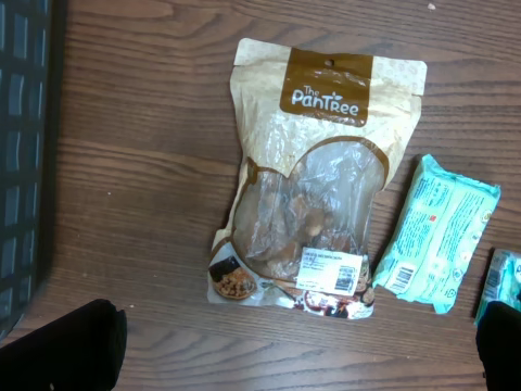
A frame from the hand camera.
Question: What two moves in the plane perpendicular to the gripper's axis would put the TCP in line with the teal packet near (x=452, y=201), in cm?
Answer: Right by 13 centimeters, down by 6 centimeters.

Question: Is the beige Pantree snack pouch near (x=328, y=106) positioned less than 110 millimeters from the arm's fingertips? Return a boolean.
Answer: False

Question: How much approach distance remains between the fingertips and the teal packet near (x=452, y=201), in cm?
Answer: 19 centimeters.

